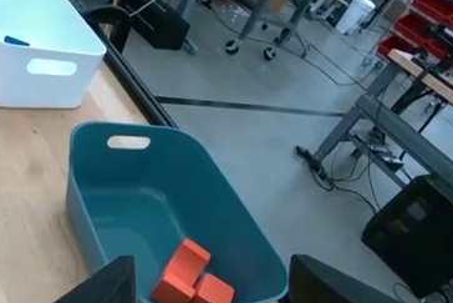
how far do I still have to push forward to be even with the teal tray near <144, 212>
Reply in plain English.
The teal tray near <144, 212> is 0.296 meters ahead.
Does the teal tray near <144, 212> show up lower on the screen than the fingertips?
No.
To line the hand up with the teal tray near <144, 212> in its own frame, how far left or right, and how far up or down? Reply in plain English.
Move 0.039 meters to the left and 0.102 meters down.
